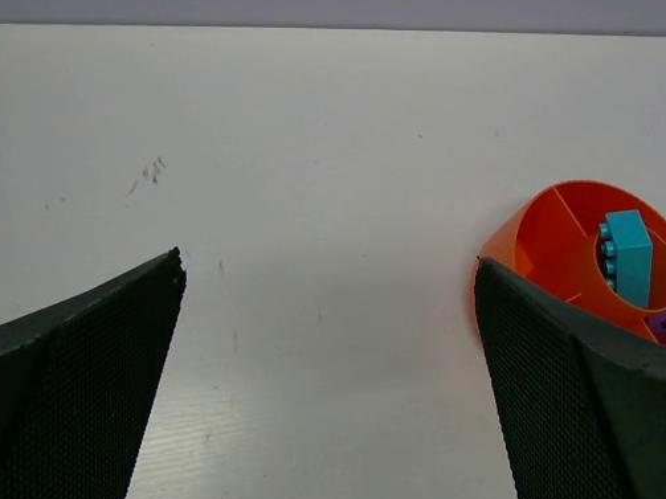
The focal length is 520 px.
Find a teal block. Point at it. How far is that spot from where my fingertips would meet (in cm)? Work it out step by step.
Where the fingertips would meet: pixel (325, 264), depth ~ 14.9 cm
Teal block: pixel (626, 246), depth ~ 29.9 cm
Ahead = object depth - fingertip depth = 29.9 - 14.9 = 15.0 cm
Right of the fingertips ~ 16.9 cm
Down from the fingertips ~ 0.8 cm
Distance = sqrt(ahead**2 + right**2 + down**2) = sqrt(15.0**2 + 16.9**2 + 0.8**2) = 22.6 cm
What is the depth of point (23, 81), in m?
0.454
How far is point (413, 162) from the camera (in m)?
0.482
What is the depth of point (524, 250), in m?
0.415
